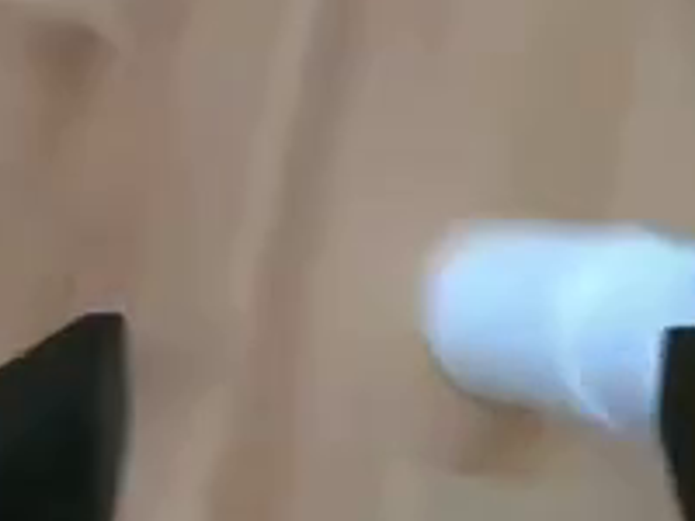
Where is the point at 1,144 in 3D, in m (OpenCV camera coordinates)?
(-0.067, -0.023, 0.215)

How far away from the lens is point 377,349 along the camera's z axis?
0.848 feet

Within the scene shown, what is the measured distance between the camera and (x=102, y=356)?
0.10 meters

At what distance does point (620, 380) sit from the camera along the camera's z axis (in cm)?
21.6

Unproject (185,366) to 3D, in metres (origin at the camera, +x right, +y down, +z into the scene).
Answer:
(-0.034, 0.022, 0.237)

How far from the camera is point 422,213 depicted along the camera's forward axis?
0.26 meters

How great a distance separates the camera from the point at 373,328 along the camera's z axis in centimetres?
25.8

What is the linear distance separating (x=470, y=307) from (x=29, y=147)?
0.341 feet

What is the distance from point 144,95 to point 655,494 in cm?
17.2

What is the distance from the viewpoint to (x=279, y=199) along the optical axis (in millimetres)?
244

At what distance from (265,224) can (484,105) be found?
0.06 metres

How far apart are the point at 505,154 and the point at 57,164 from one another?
10.9 cm

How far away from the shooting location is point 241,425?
24.4 centimetres

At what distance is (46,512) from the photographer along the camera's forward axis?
0.269ft

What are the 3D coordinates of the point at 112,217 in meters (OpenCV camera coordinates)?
(-0.048, -0.009, 0.227)

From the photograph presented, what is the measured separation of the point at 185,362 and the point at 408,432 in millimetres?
58

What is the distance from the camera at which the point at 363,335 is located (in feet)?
0.84

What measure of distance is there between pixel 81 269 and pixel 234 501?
61 mm
